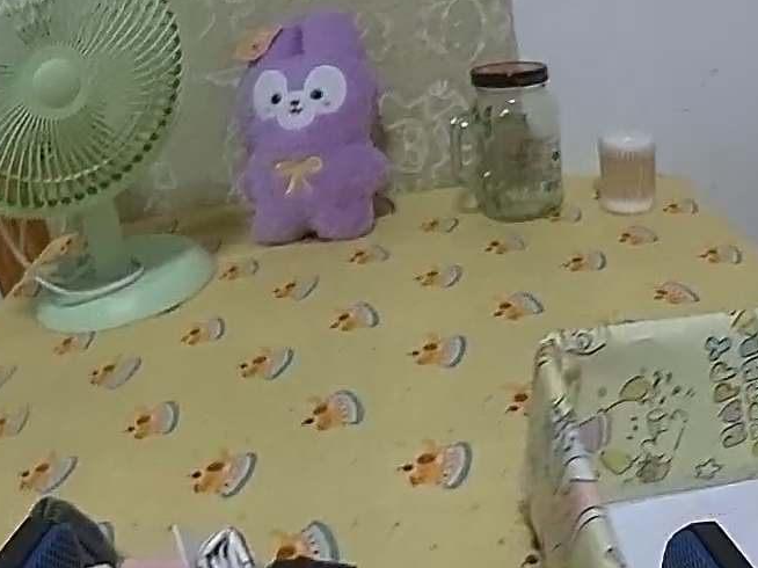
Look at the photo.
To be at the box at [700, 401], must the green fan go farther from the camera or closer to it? closer
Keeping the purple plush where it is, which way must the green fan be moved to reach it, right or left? right
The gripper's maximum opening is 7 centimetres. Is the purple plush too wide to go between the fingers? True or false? true
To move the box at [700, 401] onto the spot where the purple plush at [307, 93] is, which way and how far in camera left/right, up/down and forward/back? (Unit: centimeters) 19.5 left, 24.7 up, 36.3 forward
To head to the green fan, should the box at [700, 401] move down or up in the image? up
